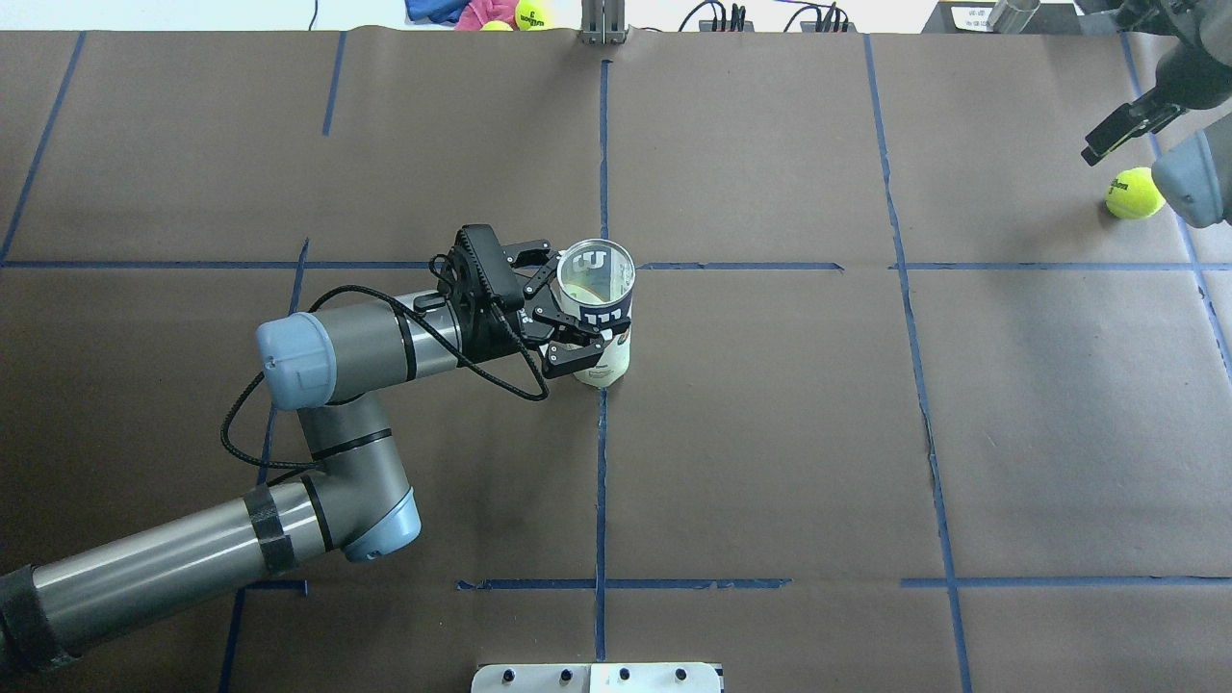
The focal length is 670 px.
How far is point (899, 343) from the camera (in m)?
0.859
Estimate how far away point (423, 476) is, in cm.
79.8
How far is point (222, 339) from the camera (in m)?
0.856
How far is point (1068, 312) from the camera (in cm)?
88.1
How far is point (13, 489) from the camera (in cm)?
78.7
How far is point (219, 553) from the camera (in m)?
0.557
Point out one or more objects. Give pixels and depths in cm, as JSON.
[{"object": "clear tennis ball can", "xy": [596, 277], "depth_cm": 73.6}, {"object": "pink cloth", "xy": [476, 13], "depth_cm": 115.9}, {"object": "aluminium frame post", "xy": [603, 21], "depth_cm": 99.0}, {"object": "blue cloth", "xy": [446, 11], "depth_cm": 116.8}]
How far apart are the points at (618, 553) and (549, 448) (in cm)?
14.8
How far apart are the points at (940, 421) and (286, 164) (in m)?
0.937
